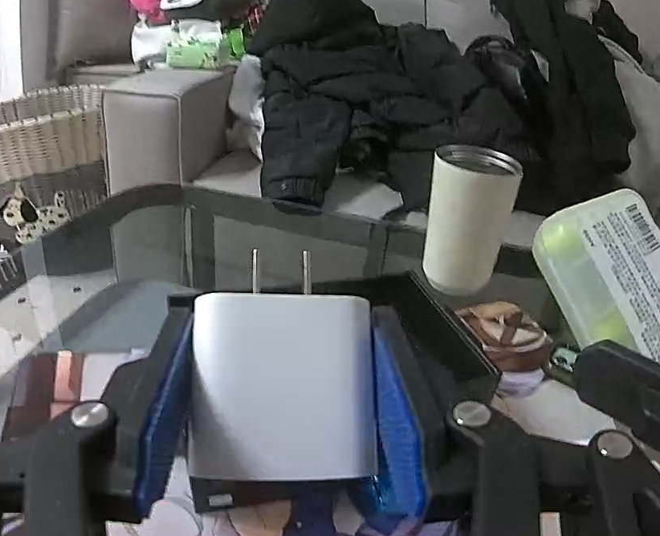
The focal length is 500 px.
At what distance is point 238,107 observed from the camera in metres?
1.013

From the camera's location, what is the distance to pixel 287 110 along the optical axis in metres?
0.952

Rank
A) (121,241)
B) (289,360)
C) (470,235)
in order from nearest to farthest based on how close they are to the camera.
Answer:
(289,360) → (470,235) → (121,241)

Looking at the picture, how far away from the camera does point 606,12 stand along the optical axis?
1079 millimetres

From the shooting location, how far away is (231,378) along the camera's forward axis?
104mm

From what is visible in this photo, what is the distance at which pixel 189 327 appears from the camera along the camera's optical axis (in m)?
0.111

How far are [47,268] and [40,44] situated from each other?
3.694ft

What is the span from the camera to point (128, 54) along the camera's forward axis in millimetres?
1312

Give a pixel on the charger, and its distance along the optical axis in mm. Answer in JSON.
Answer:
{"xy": [281, 385], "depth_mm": 105}

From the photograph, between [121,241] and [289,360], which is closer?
[289,360]

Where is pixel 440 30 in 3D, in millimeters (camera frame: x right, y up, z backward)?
(263, 529, -1012)

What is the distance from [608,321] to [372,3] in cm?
142.9

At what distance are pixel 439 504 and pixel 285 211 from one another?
57.4cm

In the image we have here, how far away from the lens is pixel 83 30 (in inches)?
47.20

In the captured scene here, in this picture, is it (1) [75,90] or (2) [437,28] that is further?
(1) [75,90]

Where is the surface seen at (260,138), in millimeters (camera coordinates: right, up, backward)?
(-142, 266, -985)

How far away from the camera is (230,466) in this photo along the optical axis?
98 mm

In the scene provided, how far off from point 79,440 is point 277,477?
0.043 metres

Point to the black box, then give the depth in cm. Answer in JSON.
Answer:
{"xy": [446, 342], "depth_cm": 31.4}
